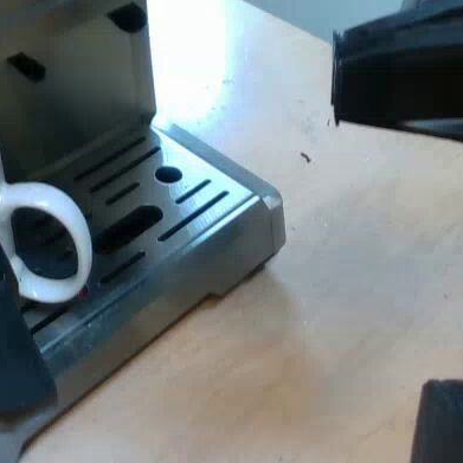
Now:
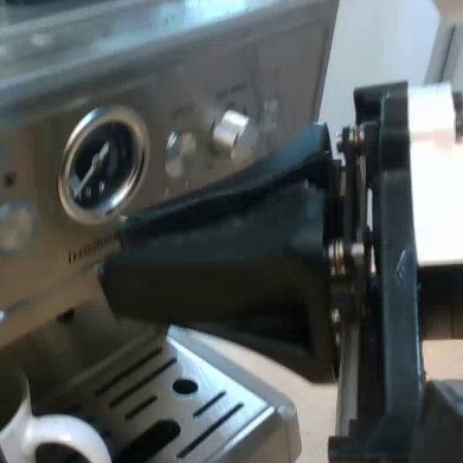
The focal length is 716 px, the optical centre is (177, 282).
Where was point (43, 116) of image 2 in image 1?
out of view
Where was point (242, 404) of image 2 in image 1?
[226, 192]
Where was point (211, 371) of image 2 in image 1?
[196, 160]
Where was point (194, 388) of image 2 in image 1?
[178, 176]
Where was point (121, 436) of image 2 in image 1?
[101, 220]
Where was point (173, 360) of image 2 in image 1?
[156, 149]
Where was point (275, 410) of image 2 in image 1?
[260, 199]
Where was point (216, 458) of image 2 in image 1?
[198, 242]
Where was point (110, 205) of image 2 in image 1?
out of view
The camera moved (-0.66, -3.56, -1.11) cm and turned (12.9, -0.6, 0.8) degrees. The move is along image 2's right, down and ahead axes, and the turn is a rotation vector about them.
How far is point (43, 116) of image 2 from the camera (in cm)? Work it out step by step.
Same point in image 1: out of view, so can't triangulate
Estimated depth ≈ 23.9 cm
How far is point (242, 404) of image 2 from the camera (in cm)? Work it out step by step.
Same point in image 1: (226, 192)
Lens distortion: small
Without the rotation = (226, 192) rotated by (-12.9, 0.6, -0.8) degrees = (233, 353)
Parallax in y = 353 - 404 = -51 px
Pixels from centre = 353 - 282 = 71 px
Depth = (focal length × move down - pixels from centre × move ahead) / parallax = (716 × (-3.56) - 71 × (-1.11)) / (-51) = (-2548.96 - (-78.81)) / (-51) = -2470.15 / (-51) = 48.4 cm
